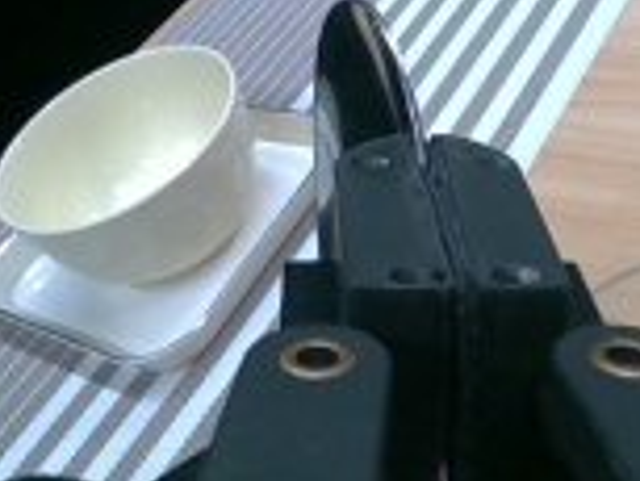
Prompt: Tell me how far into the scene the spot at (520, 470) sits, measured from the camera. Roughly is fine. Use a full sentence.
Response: The distance from the camera to the spot at (520, 470) is 8 centimeters.

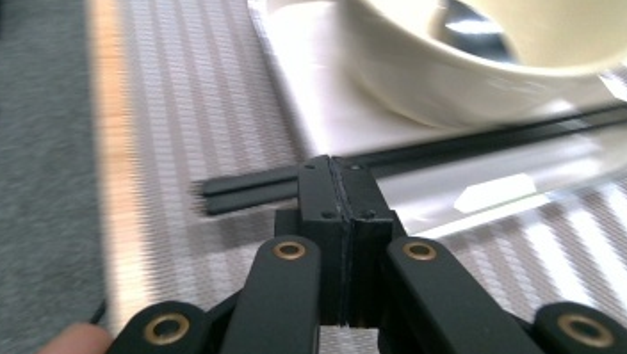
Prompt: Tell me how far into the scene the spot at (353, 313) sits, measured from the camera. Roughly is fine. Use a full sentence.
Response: The distance from the camera to the spot at (353, 313) is 8 centimeters.

